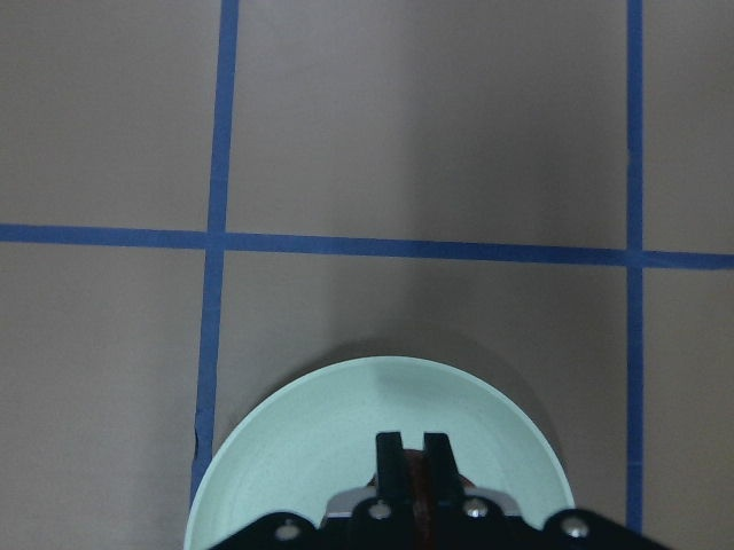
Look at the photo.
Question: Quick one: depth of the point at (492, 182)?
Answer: I'd estimate 0.304 m.

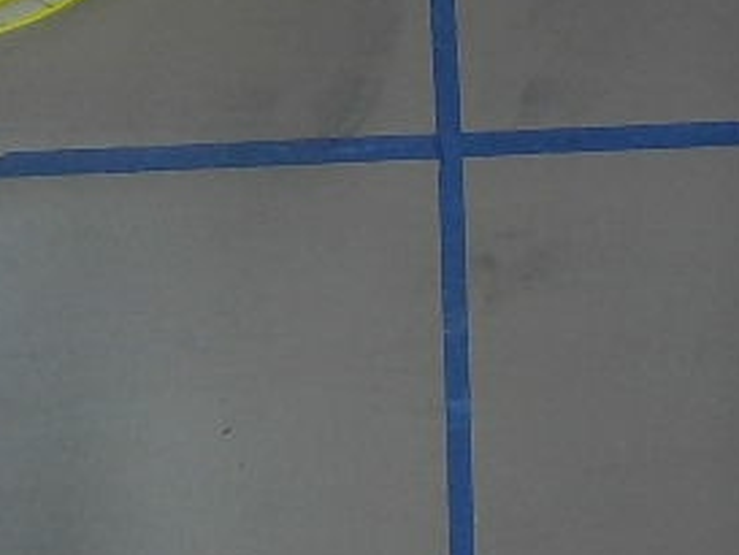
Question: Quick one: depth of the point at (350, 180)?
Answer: I'd estimate 0.493 m.

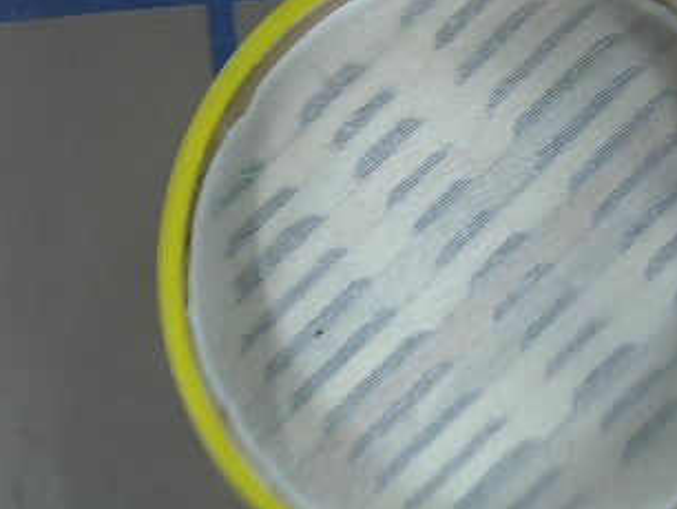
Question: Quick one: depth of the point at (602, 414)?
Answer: I'd estimate 0.372 m.

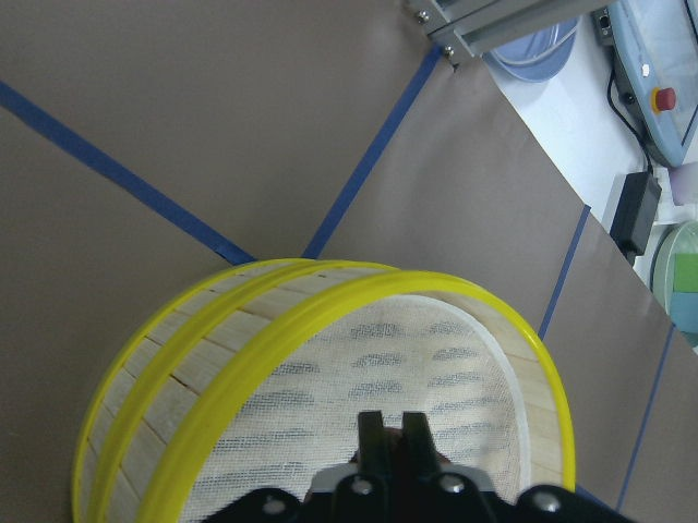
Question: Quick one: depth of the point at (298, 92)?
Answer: I'd estimate 0.304 m.

